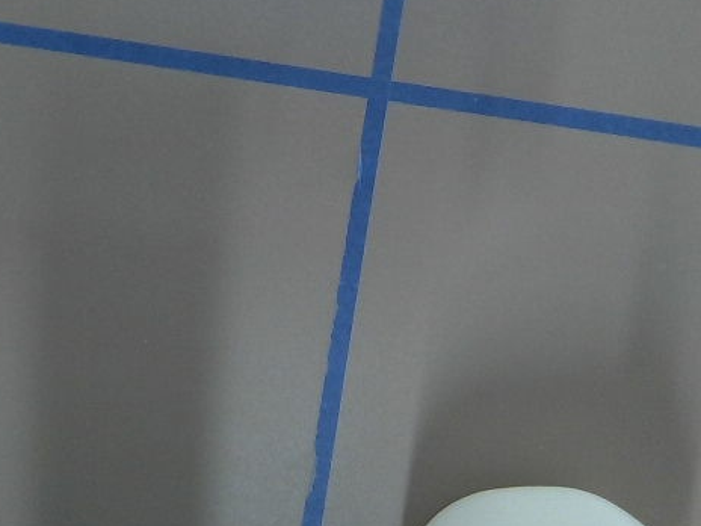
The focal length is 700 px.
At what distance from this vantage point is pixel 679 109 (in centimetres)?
35.1

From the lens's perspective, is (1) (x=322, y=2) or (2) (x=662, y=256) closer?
(1) (x=322, y=2)

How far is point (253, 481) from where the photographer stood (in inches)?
13.99

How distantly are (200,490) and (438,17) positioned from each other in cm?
26.3

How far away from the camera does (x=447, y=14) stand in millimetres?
339

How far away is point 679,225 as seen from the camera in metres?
0.356

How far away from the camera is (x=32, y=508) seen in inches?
13.77

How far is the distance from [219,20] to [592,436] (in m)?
0.279

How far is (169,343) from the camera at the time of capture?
0.346 meters

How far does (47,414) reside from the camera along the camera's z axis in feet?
1.134

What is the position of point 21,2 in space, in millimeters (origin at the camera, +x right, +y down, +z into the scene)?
(-158, -126, 326)

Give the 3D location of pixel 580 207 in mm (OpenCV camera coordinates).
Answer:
(114, -28, 352)

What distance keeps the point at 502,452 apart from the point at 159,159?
0.226 m

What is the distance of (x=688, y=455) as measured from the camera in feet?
1.208

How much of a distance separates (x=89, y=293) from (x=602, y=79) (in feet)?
0.898

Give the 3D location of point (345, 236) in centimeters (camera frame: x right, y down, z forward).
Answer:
(-0.3, -1.3, 34.6)

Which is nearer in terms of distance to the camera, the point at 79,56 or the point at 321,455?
the point at 79,56

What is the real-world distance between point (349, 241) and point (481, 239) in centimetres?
6.5

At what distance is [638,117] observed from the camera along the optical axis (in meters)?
0.350

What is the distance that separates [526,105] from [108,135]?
0.206 m
